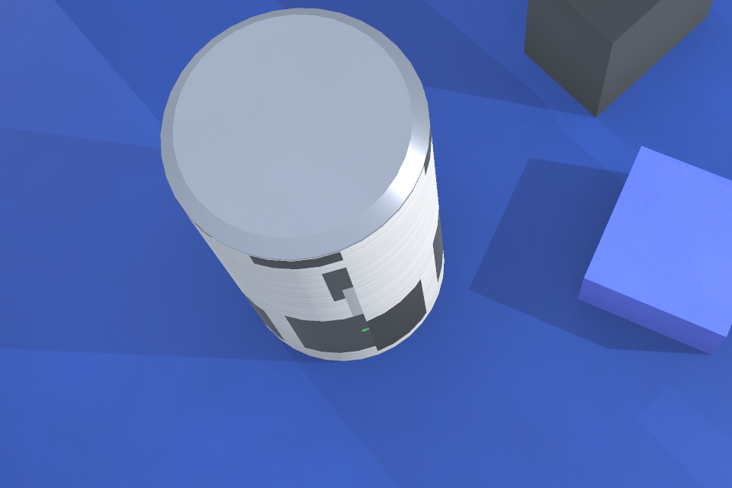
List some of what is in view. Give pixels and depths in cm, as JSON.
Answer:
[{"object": "block", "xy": [668, 252], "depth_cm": 36.7}]

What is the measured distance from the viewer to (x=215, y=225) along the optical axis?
0.924 ft

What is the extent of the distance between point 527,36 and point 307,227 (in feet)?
0.527

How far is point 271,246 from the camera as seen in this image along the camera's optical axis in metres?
0.279

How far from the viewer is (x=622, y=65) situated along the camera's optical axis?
1.260 feet

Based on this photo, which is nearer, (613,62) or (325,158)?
(325,158)

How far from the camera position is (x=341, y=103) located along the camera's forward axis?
0.939 feet

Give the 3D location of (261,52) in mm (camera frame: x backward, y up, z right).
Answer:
(-292, 47, -26)

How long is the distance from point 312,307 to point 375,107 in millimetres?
64

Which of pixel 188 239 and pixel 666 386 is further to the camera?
pixel 188 239

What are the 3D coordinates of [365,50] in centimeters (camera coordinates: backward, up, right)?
(-29.0, 4.7, 0.0)

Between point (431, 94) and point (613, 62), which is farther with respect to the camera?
point (431, 94)

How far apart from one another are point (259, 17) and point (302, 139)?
36 millimetres

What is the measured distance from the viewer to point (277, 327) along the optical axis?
364 millimetres

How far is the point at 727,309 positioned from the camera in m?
0.360

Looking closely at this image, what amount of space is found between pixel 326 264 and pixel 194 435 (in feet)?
0.414

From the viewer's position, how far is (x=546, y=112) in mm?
412

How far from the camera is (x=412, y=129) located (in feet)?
0.927
